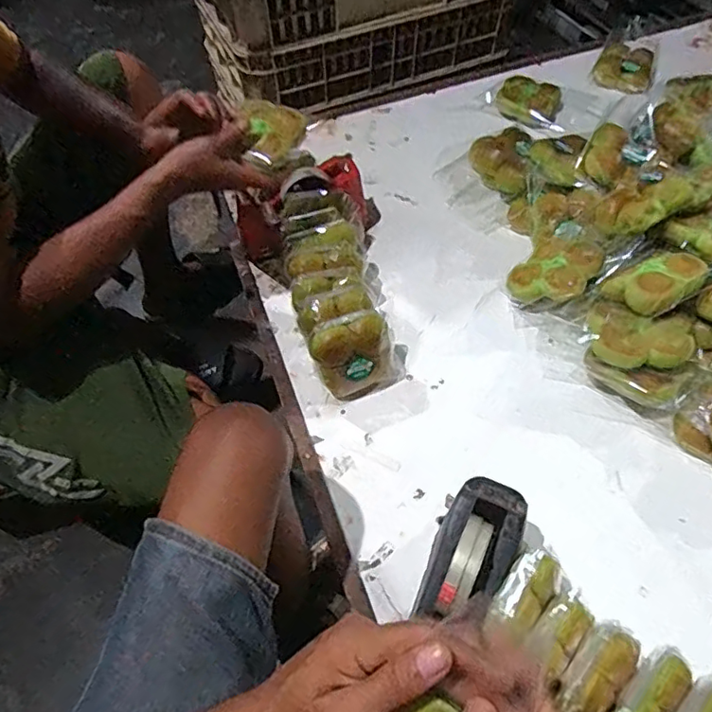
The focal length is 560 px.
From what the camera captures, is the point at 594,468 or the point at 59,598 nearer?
the point at 594,468

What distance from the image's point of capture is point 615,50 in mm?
1093

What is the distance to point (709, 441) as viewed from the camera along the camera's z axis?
0.632 meters

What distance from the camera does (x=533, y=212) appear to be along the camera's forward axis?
844mm

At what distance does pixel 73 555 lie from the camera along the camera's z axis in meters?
0.928

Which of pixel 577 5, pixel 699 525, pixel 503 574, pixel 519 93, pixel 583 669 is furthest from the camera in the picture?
pixel 577 5

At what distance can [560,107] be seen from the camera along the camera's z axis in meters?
1.021

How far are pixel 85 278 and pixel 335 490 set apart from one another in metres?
0.394

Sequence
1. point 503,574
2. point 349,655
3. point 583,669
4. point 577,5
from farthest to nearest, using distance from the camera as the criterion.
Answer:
point 577,5 > point 503,574 > point 583,669 > point 349,655

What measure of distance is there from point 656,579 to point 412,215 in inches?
24.28

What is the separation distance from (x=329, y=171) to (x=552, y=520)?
56.5 centimetres

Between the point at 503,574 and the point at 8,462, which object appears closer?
the point at 503,574

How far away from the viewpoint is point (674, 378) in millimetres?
665

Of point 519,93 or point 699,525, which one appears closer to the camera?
point 699,525

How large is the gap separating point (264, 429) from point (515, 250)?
0.531 metres

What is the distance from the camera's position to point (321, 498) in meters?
0.671

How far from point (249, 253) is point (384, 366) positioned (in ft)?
1.033

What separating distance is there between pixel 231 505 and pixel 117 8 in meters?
1.960

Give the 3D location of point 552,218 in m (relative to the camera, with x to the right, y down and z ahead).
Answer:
(0.283, -0.198, 0.812)

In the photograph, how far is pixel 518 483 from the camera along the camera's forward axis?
0.663m

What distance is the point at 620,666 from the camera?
0.476m

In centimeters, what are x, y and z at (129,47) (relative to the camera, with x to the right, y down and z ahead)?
(-77.6, -105.4, 193.1)

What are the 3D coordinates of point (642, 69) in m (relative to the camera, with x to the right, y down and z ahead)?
(0.536, -0.536, 1.057)
